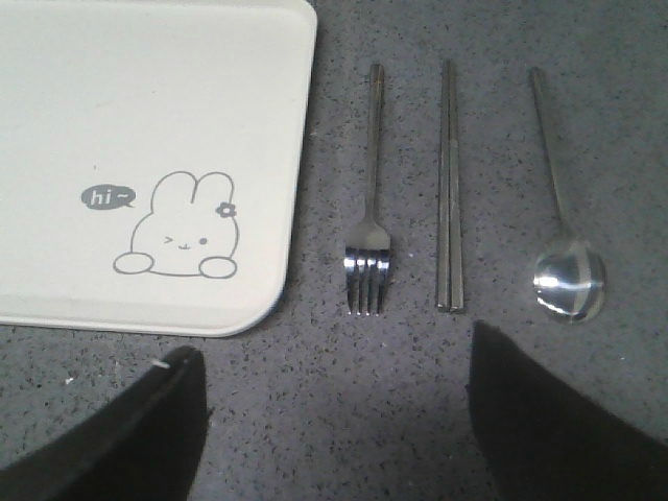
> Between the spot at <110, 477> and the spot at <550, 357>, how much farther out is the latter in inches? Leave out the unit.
7.2
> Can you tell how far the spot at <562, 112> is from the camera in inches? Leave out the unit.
13.1
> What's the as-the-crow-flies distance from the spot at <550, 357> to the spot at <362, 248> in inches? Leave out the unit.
4.3
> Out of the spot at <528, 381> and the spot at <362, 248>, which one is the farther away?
spot at <362, 248>
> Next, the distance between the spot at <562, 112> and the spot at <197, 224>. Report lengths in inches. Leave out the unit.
9.5
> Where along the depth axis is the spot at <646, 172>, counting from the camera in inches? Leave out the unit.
12.2
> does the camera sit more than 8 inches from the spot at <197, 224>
yes
